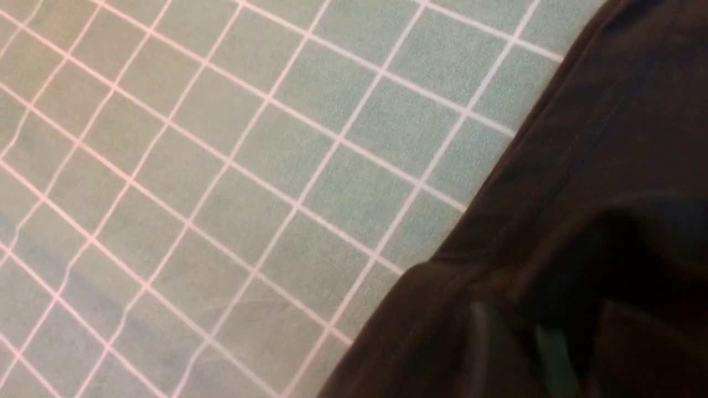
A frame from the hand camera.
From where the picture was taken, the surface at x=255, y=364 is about 247 mm away.
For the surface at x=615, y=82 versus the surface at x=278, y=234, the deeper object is the surface at x=278, y=234.
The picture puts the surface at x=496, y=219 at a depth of 221 mm.
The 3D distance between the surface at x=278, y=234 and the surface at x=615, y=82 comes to 171 mm.
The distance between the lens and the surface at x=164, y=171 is 289 mm.
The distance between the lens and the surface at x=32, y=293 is 303 mm.
